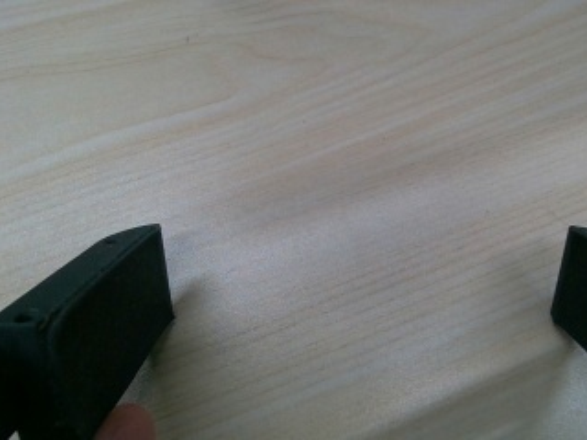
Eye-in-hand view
The range from the camera to the spot at pixel <540, 222> is 0.11 metres.
The spot at pixel <268, 129> lies at roughly 0.13 metres from the camera.
Looking through the camera, the spot at pixel <30, 239> is about 0.12 metres away.
Comparing the spot at pixel <83, 224> and the spot at pixel <439, 28>, the smaller distance from the camera belongs to the spot at pixel <83, 224>.
The camera is separated from the spot at pixel <85, 283> by 0.07 metres.
The actual distance between the spot at pixel <375, 314> and the spot at pixel <30, 239> is close to 0.10 metres.
The range from the camera to the spot at pixel <375, 314> is 0.10 metres.
